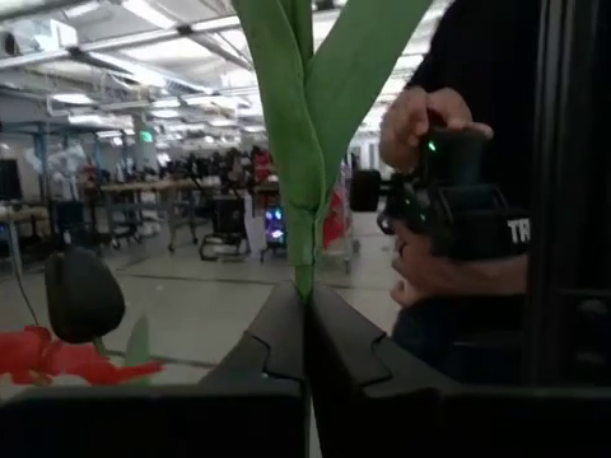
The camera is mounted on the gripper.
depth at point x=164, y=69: 5.106 m
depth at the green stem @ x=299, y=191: 0.103 m
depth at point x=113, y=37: 4.394 m
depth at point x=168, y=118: 5.382 m
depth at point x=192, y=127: 5.436 m
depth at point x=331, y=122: 0.104 m
